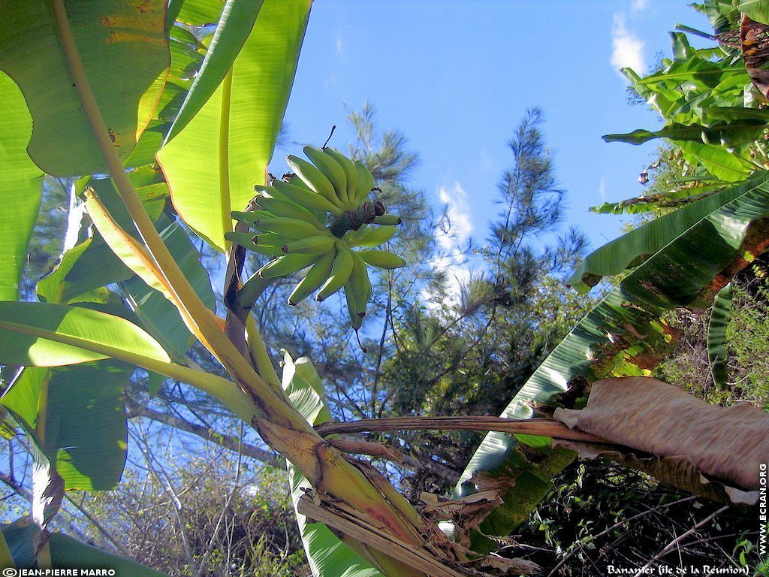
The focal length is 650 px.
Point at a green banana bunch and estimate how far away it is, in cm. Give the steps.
Location: (321, 229)
Edges: (280, 180), (371, 295)
Apparent span = sqrt((371 - 280)**2 + (295 - 180)**2) = 147 px
Actual span ~ 29.0 cm
Distance = focal length * actual span / apparent span = 650 * 29.0 / 147 = 128.2 cm
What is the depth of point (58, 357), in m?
1.527
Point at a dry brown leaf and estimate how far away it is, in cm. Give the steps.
Location: (667, 472)
Edges: (554, 440), (758, 500)
Apparent span = sqrt((758 - 554)**2 + (500 - 440)**2) = 213 px
Actual span ~ 38.6 cm
Distance = focal length * actual span / apparent span = 650 * 38.6 / 213 = 117.8 cm
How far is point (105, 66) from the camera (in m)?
1.344
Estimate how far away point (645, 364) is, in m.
1.506
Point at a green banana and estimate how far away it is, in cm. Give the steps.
Location: (286, 227)
Edges: (253, 222), (330, 233)
Apparent span = sqrt((330 - 253)**2 + (233 - 222)**2) = 78 px
Actual span ~ 14.6 cm
Distance = focal length * actual span / apparent span = 650 * 14.6 / 78 = 121.7 cm
